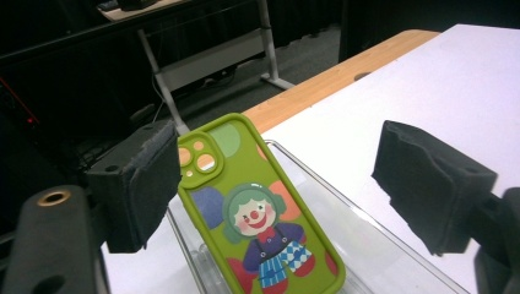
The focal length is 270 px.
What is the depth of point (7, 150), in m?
1.00
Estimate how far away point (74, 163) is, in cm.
154.0
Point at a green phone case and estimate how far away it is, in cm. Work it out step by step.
Position in the image: (274, 251)
Endpoints: (209, 245), (295, 190)
Size in pixels = sqrt((295 - 209)^2 + (245 - 190)^2) = 102 px
Physical size ≈ 7.2 cm
Distance = focal length * physical size / size in pixels = 270 * 7.2 / 102 = 19.1 cm
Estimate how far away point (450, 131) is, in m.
0.30
